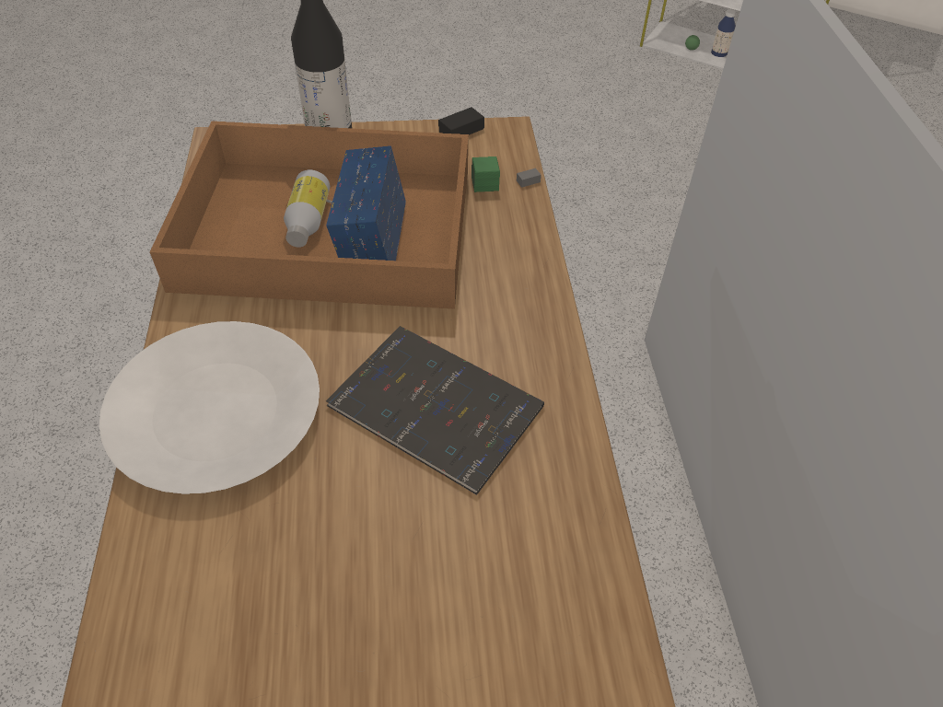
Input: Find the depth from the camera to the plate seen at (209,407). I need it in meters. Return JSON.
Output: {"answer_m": 0.954}
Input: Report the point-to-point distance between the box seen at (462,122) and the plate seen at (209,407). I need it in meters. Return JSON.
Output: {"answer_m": 0.656}
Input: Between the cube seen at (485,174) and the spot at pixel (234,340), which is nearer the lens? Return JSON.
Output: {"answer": "spot at pixel (234,340)"}
